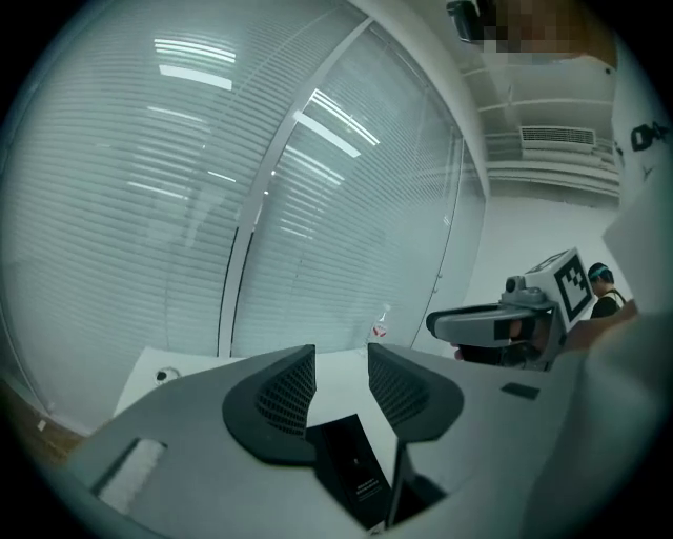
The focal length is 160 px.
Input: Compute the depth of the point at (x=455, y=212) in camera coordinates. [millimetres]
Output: Around 943 millimetres
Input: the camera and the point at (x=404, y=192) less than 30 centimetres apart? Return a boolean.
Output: False
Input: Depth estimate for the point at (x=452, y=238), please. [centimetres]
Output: Around 97.7 centimetres
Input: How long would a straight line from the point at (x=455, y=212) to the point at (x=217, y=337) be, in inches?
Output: Around 56.6 inches
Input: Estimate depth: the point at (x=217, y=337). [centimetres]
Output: Around 35.4 centimetres
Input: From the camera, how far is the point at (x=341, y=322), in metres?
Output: Around 0.606 metres
